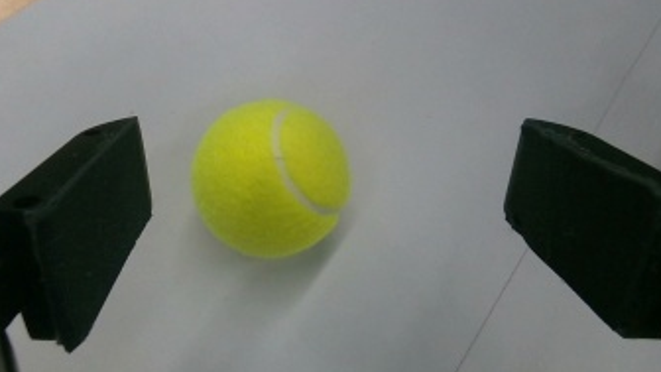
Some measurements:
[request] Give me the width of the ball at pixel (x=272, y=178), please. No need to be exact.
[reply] 6 cm
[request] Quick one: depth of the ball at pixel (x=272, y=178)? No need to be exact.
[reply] 15 cm
